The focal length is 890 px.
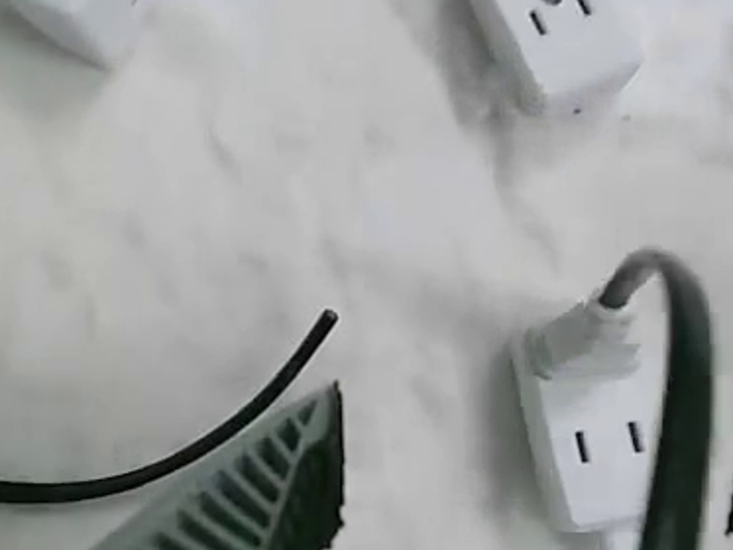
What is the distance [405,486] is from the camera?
8.50 inches

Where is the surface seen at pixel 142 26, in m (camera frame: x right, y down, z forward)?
(-0.056, -0.063, 0.223)

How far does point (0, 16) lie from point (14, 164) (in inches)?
1.47

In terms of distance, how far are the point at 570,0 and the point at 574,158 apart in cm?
3.8

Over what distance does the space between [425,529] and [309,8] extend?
0.428ft

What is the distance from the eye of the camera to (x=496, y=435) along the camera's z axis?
21.6 cm

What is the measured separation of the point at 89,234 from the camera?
22.1cm

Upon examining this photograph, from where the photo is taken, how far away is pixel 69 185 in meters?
0.220

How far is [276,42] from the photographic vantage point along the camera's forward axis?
220 mm

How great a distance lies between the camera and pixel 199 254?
0.726 ft

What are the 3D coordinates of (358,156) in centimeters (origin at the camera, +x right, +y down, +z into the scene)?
(-0.2, -2.9, 21.8)

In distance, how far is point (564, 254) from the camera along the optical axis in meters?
0.217

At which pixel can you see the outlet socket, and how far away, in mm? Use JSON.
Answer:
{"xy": [553, 14], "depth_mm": 209}

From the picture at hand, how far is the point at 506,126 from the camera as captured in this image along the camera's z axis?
218 mm

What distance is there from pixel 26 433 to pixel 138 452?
2.8 cm
